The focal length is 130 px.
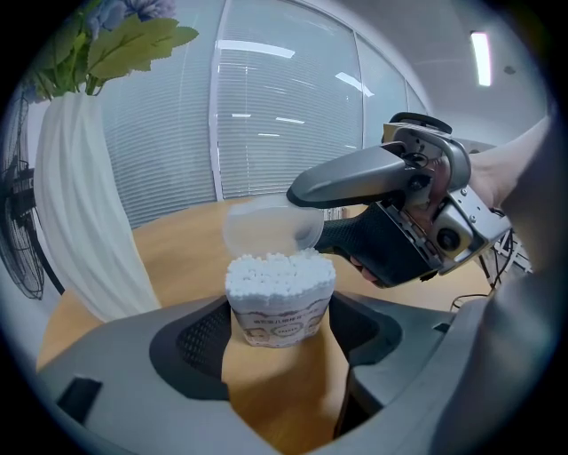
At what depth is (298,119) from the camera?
2.216 feet

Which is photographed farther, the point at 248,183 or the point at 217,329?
the point at 248,183

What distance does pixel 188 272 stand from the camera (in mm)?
168

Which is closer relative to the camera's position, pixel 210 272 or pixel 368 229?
pixel 368 229

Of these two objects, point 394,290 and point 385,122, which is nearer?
point 394,290

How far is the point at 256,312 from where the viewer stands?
6.5 centimetres

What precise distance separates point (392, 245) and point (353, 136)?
1191mm

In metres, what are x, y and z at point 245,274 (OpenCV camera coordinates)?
(-0.022, 0.025, 0.070)

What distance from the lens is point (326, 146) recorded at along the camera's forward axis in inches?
32.30

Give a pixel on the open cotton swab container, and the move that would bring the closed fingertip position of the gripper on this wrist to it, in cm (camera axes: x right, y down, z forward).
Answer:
(280, 307), offset (-1.0, -1.4, -4.8)

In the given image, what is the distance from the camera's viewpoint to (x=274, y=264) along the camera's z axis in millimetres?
76

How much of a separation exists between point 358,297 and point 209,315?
0.087 m

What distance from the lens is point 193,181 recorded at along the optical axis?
57.8cm

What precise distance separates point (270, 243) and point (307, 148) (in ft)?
2.851

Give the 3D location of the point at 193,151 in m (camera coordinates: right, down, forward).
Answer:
(-0.439, -0.374, 0.526)

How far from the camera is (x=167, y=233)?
11.41 inches

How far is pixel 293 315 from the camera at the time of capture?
0.226 feet

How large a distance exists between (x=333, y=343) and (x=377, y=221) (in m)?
0.116
